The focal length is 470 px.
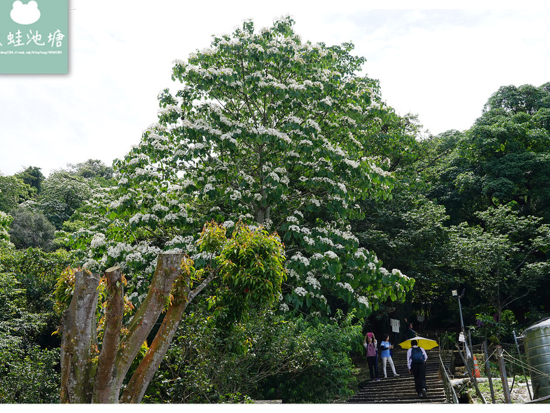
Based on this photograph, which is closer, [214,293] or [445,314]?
[214,293]

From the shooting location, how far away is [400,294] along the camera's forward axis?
10.2 m

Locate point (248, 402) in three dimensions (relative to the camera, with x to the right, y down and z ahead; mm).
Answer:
(-391, 2870, 6902)

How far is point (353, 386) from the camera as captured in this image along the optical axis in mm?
13329

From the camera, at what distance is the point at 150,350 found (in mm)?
4680

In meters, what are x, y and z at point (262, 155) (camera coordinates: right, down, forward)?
(-0.29, -1.16, 10.78)

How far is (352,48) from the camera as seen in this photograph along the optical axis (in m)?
16.9

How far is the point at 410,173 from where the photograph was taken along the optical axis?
1925 cm

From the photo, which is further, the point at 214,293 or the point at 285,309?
the point at 285,309

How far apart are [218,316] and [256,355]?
329 cm

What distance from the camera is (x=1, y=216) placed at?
15.1m

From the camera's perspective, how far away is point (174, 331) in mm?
4752

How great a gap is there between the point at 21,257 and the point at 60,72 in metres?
14.3

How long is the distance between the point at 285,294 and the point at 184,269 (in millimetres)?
7262

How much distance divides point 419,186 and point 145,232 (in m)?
11.5

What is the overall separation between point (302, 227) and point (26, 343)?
9.59 meters

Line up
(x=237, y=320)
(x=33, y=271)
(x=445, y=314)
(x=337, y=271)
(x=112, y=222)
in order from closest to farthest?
1. (x=237, y=320)
2. (x=337, y=271)
3. (x=112, y=222)
4. (x=33, y=271)
5. (x=445, y=314)

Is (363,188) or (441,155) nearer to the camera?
(363,188)

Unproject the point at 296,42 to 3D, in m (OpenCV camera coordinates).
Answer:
(0.49, -3.71, 10.65)

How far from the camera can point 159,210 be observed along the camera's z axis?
9.86 m

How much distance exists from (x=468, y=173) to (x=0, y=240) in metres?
21.3

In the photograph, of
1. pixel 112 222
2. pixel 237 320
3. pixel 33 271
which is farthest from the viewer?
pixel 33 271

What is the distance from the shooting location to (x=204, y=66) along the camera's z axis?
1063cm
